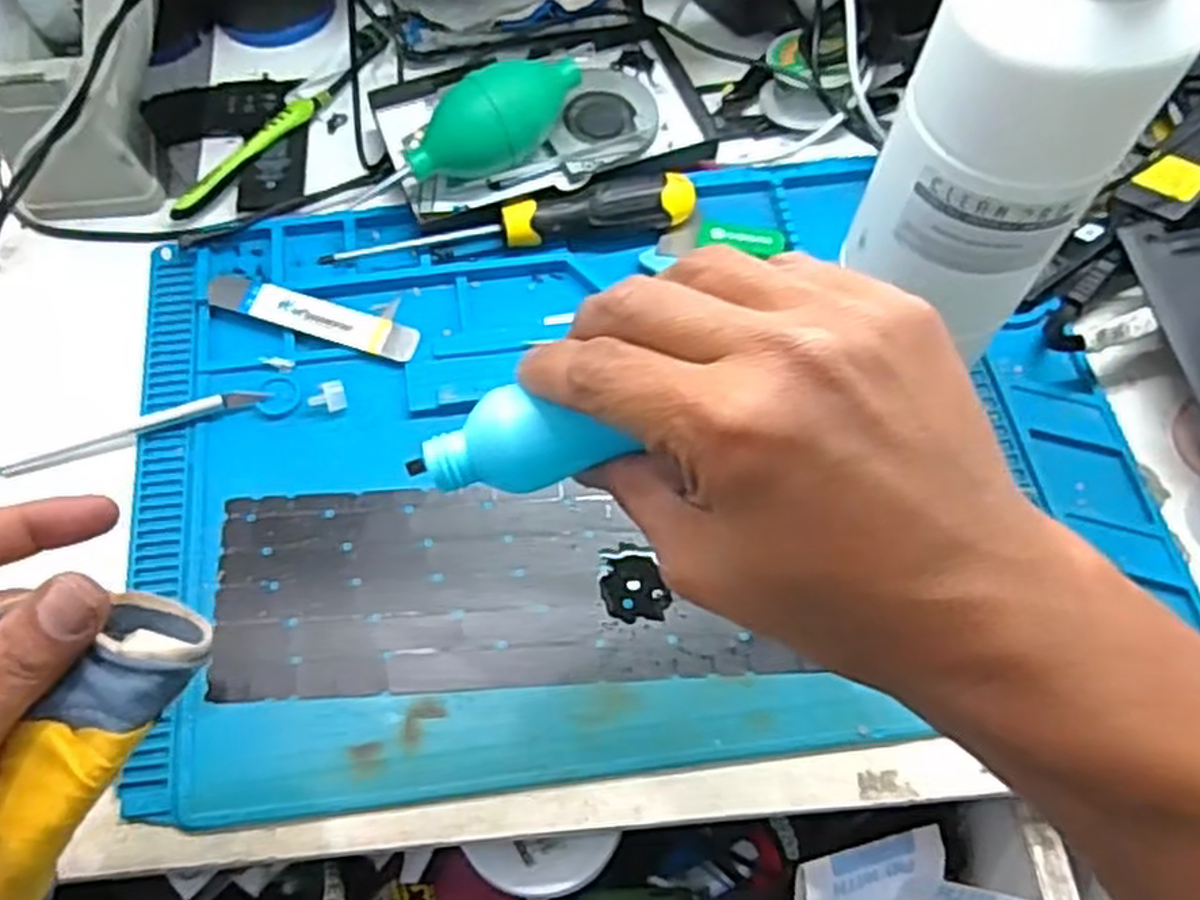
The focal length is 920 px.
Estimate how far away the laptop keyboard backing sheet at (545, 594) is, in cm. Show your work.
Opposite edges: (209, 689), (808, 666)
Physical size parallel to the image plane ≈ 27.5 cm
Size in pixels = √((808 - 209)² + (689 - 666)²) = 599 px
Distance from the camera = focal length · physical size / size in pixels = 920 · 27.5 / 599 = 42.2 cm
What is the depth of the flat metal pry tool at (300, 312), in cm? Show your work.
Opposite edges: (207, 285), (416, 347)
Physical size parallel to the image plane ≈ 11.5 cm
Size in pixels = √((416 - 207)² + (347 - 285)²) = 218 px
Distance from the camera = focal length · physical size / size in pixels = 920 · 11.5 / 218 = 48.5 cm
